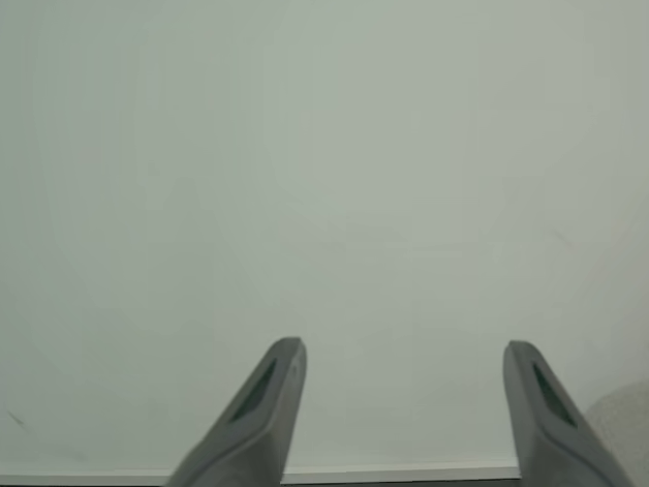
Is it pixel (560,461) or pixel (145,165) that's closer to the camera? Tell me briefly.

Pixel (560,461) is nearer the lens.

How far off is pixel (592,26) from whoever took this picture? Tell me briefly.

Estimated at 54 cm.

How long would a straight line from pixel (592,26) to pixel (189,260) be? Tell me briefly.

I get 58 cm.

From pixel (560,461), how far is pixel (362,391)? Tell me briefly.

It comes to 68 cm.

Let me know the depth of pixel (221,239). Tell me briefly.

Roughly 73 cm.

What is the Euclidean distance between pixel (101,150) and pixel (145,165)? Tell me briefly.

Around 6 cm, point to point.

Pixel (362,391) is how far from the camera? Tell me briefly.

73 cm.

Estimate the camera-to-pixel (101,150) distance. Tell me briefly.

Maybe 74 cm.

